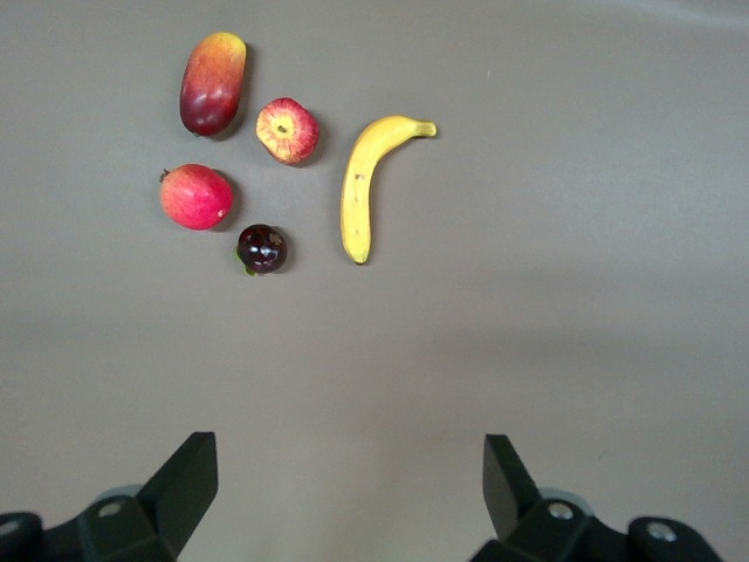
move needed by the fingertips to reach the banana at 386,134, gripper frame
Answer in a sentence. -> Move 2.0 centimetres right, 20.7 centimetres up and 38.7 centimetres forward.
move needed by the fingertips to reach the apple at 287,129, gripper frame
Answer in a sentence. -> Move 9.2 centimetres left, 20.7 centimetres up and 36.2 centimetres forward.
